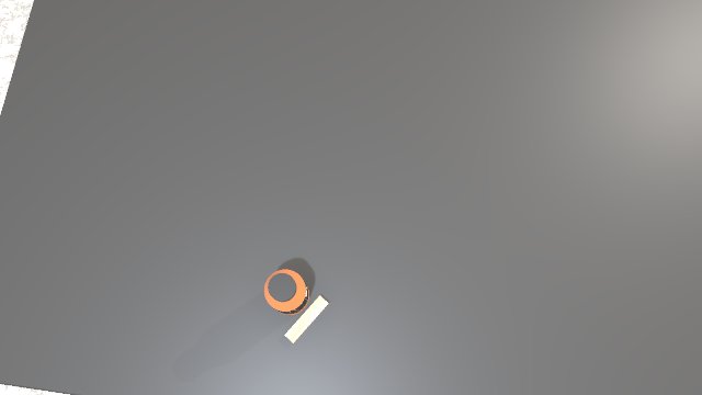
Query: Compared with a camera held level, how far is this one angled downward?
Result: 76 deg
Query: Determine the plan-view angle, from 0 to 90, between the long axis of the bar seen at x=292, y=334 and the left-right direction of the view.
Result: 49 deg
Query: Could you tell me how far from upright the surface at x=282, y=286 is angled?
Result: 90 deg
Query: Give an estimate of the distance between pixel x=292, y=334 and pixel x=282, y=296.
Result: 9.6 cm
